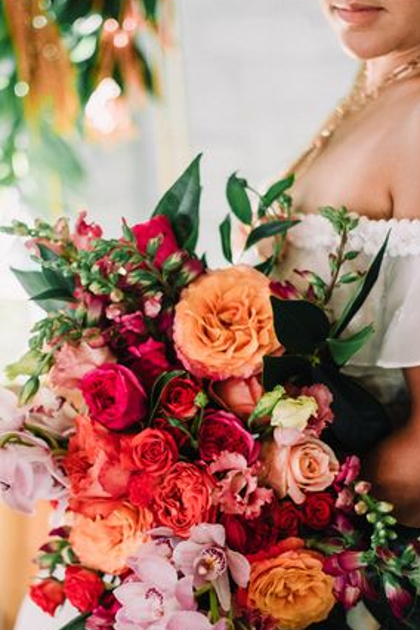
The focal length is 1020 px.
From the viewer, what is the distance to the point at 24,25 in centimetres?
200

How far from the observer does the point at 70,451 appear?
110 centimetres

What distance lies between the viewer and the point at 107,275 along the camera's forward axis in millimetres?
1101

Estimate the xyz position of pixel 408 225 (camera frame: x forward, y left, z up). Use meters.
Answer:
(1.18, -0.23, 0.10)

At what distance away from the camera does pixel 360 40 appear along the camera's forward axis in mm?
1283

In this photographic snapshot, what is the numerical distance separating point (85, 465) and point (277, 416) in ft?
0.73

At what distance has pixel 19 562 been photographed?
1.79 m

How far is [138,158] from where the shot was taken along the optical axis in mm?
2886

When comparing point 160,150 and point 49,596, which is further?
point 160,150

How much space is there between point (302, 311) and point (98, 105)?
1206 mm

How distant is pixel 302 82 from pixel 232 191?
0.92m

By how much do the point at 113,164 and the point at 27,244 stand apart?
1776mm

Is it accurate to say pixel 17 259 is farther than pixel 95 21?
Yes

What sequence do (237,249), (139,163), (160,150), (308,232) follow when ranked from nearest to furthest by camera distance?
(308,232) < (237,249) < (160,150) < (139,163)

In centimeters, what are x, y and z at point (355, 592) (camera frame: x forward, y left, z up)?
(104, -15, -29)

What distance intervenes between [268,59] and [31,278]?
1.05 metres

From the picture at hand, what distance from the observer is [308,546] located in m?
1.07

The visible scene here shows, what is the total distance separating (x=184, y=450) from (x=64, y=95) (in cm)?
117

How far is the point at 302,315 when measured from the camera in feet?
3.40

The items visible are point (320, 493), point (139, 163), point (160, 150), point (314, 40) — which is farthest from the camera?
point (139, 163)

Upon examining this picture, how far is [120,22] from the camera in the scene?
6.73 feet

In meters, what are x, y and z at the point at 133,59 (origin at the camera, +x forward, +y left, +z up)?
(2.11, 0.16, 0.52)

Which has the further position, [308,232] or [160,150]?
[160,150]
